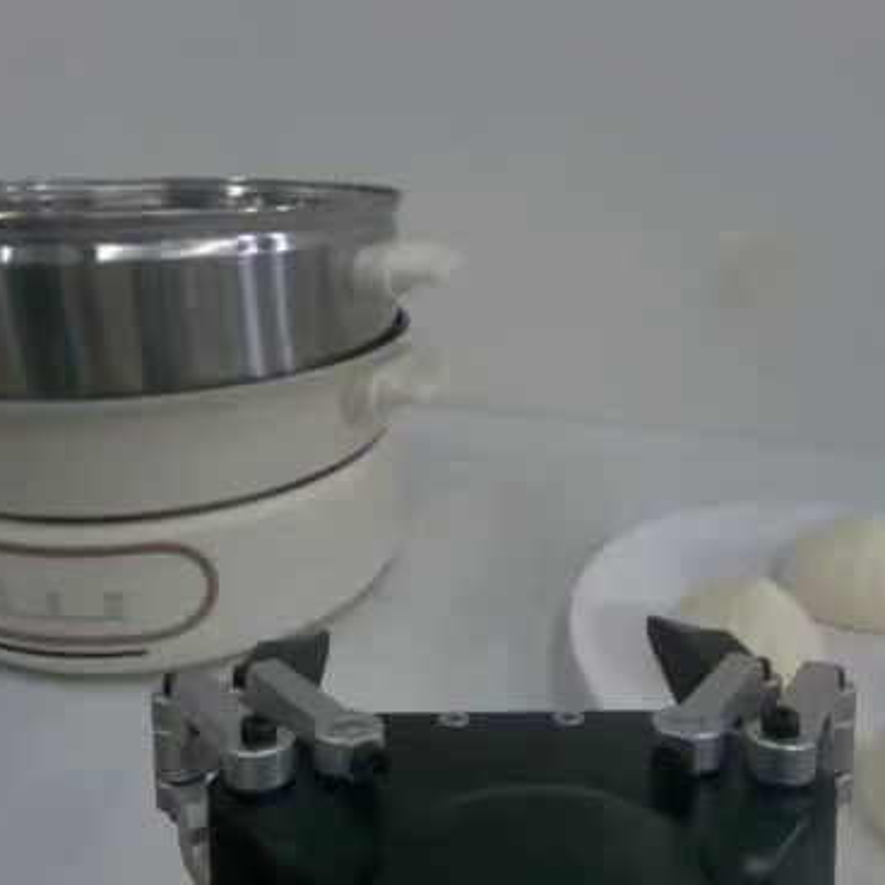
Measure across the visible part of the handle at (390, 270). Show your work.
True span ≈ 5.1 cm
Edges: (352, 270), (453, 270)
Span in the image = 453 - 352 = 101 px
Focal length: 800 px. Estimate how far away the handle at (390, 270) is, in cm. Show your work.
Distance = focal length * true span / span in the image = 800 * 5.1 / 101 = 40.4 cm
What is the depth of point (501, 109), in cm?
67.4
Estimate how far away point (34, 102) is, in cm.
78.9
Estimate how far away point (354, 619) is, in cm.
45.3
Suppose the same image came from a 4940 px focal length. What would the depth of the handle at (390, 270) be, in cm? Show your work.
Distance = focal length * true span / span in the image = 4940 * 5.1 / 101 = 249.4 cm
